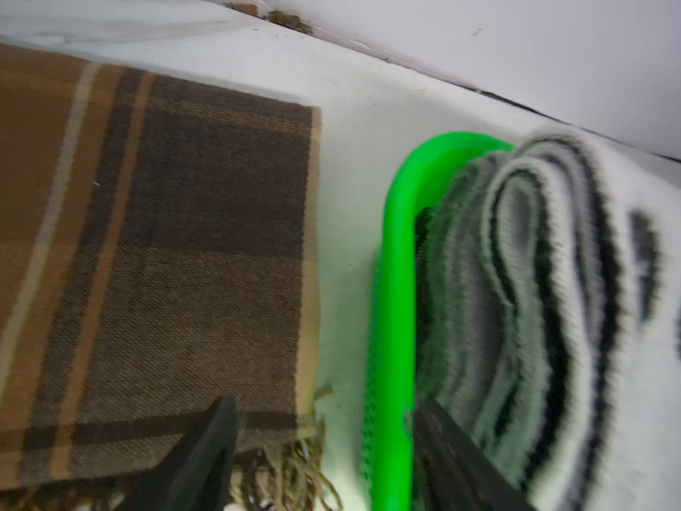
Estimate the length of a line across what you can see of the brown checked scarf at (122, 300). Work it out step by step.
Physical span ≈ 21.3 cm
Edges: (122, 67), (122, 472)
Span in pixels = 472 - 67 = 405 px
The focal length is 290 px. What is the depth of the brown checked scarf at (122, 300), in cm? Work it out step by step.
Depth = focal length · physical span / span in pixels = 290 · 21.3 / 405 = 15.3 cm
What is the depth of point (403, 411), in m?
0.12
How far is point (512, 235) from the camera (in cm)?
12.9
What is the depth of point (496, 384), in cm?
13.4
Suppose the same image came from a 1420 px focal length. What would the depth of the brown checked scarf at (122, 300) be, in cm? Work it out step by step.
Depth = focal length · physical span / span in pixels = 1420 · 21.3 / 405 = 74.7 cm
